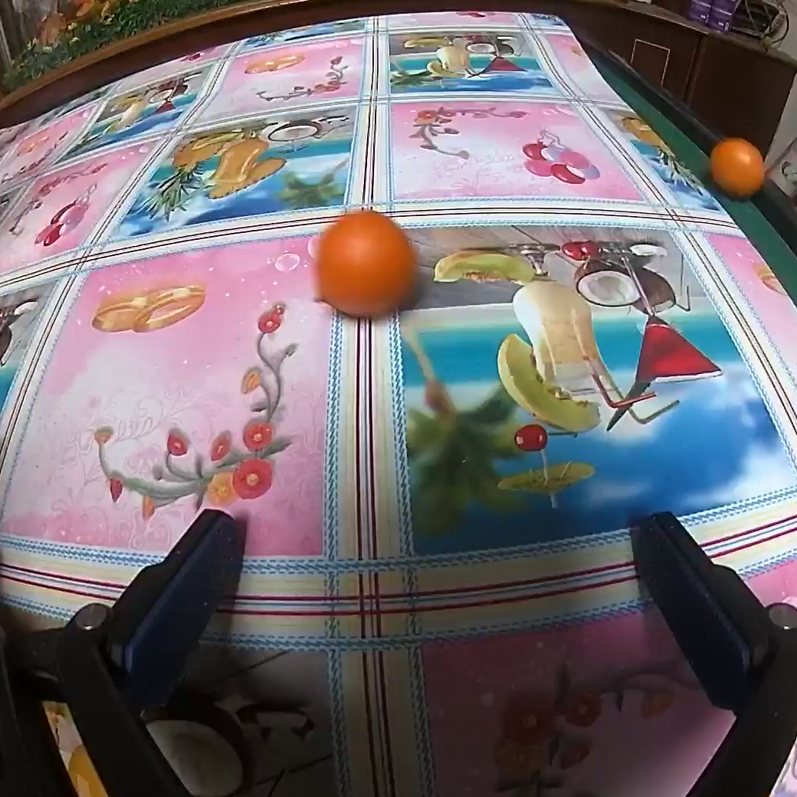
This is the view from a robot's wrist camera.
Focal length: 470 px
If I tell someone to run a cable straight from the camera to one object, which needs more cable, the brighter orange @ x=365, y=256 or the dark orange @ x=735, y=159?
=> The dark orange.
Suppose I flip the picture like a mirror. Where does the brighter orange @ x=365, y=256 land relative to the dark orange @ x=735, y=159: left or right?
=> Right.
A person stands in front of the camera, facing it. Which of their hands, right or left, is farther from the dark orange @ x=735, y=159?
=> Right.
